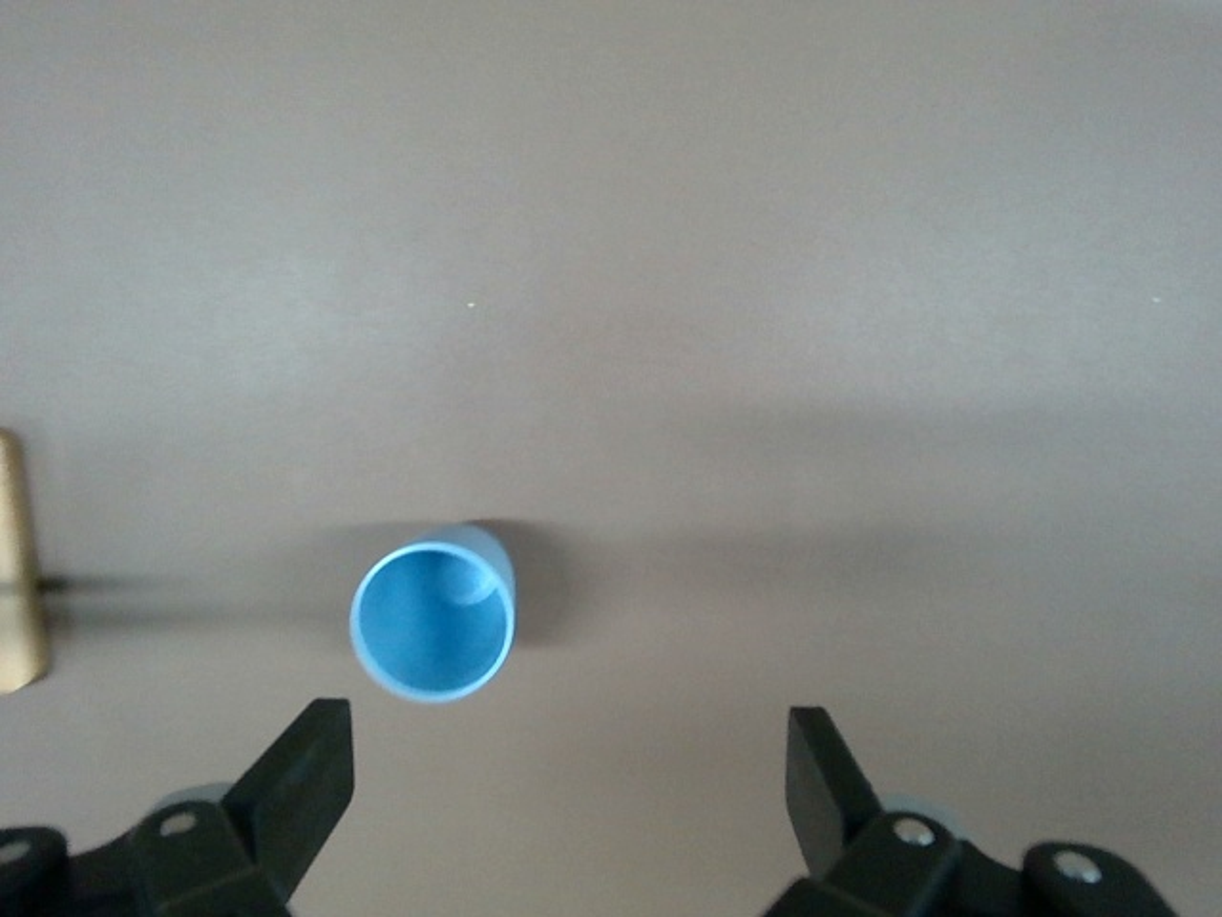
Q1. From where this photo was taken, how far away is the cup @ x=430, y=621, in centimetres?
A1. Around 43.9 cm

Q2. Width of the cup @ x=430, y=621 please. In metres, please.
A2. Around 0.083 m

